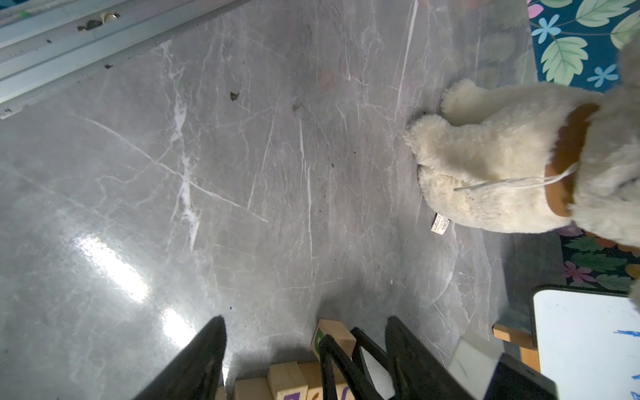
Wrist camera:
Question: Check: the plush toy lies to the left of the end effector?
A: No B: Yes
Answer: A

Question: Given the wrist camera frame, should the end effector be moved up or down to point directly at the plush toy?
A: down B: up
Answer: B

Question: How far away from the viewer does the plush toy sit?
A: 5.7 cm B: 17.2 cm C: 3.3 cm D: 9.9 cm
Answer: B

